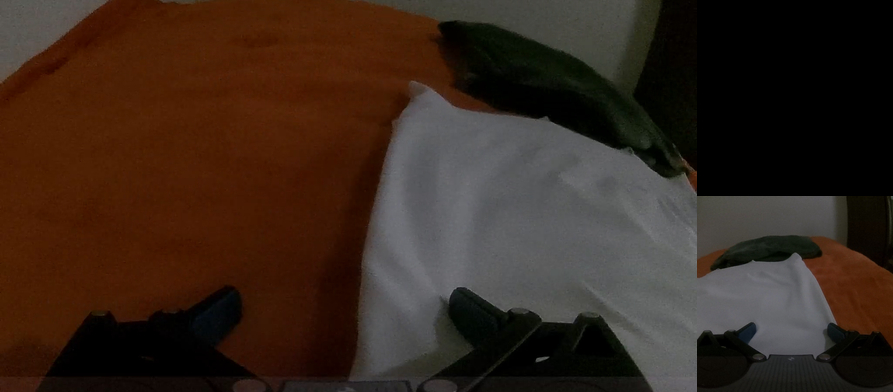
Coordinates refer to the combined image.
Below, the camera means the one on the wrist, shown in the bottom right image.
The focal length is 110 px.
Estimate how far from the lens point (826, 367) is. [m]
~0.047 meters
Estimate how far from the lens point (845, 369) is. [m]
~0.043 meters
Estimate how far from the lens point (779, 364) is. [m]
~0.050 meters
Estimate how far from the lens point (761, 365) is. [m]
~0.047 meters
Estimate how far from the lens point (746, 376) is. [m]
~0.038 meters
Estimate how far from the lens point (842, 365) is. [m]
~0.046 meters
